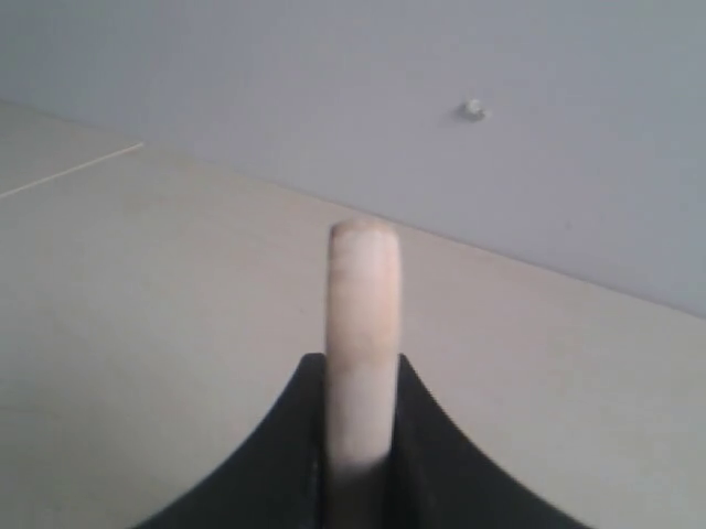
So which is further, the point at x=479, y=261 or the point at x=452, y=343?
=> The point at x=479, y=261
Tell me the distance between the camera and the point at x=258, y=106.
=> 23in
What's the depth to the point at x=374, y=337?
=> 3in
Who's closer to the camera, the point at x=585, y=186 or the point at x=385, y=330?
=> The point at x=385, y=330
